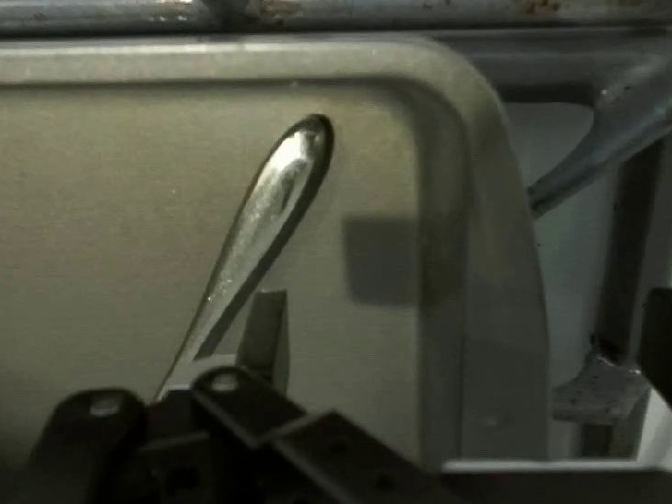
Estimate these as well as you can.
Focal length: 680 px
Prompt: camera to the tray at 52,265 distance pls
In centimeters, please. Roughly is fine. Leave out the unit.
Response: 21

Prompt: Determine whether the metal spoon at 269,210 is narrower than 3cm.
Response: yes

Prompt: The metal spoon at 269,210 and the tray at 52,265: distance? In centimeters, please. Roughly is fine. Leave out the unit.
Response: 8

